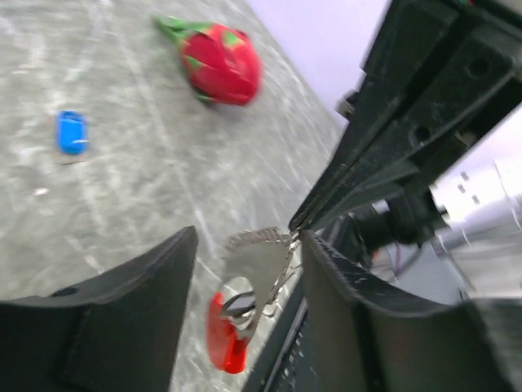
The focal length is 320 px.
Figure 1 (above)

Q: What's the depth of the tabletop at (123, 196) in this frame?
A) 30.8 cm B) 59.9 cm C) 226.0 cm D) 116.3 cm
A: A
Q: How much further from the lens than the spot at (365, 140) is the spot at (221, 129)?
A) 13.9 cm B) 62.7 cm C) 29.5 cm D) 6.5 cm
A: C
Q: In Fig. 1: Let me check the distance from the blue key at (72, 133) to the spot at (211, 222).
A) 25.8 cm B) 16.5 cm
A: B
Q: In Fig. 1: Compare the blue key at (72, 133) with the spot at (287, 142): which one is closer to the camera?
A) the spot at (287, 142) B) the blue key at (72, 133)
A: B
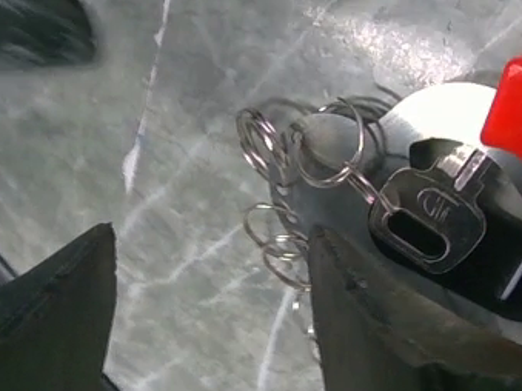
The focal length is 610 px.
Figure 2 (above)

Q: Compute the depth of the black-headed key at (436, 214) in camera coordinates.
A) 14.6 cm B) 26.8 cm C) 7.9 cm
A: A
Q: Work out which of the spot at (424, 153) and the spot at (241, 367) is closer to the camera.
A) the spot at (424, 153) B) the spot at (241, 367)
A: A
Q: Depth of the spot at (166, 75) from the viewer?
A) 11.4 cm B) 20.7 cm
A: B
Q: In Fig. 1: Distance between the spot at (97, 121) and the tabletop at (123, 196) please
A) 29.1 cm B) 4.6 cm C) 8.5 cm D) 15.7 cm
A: C
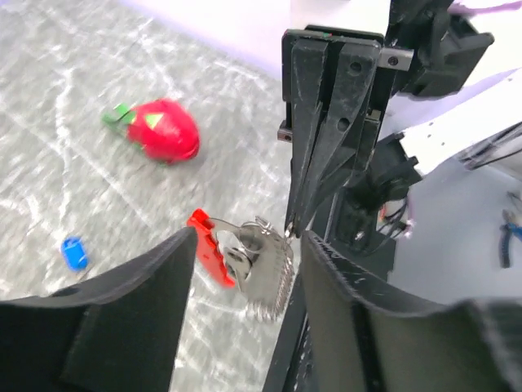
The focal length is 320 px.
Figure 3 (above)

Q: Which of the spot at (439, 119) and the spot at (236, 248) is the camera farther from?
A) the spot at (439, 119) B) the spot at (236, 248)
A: A
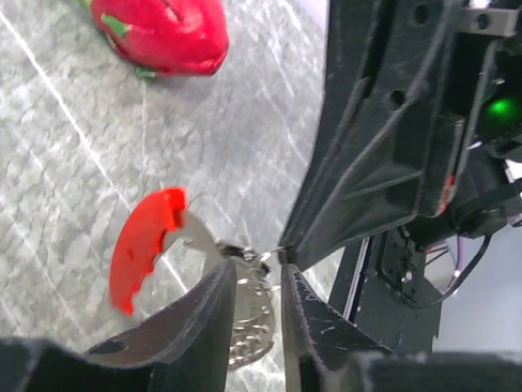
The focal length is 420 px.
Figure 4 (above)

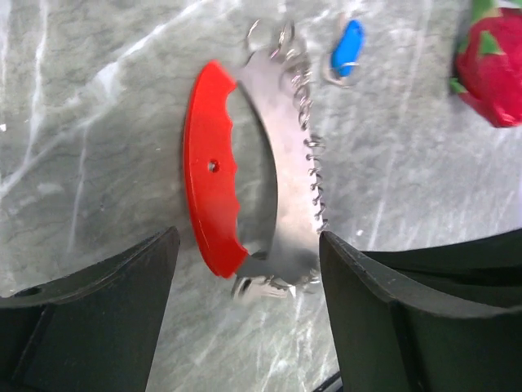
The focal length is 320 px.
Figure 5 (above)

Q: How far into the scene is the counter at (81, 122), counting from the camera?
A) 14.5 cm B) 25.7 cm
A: A
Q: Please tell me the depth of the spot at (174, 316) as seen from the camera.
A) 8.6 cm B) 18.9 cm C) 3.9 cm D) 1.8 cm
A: B
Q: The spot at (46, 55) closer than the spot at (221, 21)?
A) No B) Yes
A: B
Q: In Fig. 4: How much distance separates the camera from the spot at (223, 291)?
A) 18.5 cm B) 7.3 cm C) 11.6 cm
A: C
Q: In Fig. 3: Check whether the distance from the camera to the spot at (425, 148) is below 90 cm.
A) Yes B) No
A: A
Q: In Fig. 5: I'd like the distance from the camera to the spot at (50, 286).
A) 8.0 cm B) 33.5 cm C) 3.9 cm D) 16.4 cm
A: A
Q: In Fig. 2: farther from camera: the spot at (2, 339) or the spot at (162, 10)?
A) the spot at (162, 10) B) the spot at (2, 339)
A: A
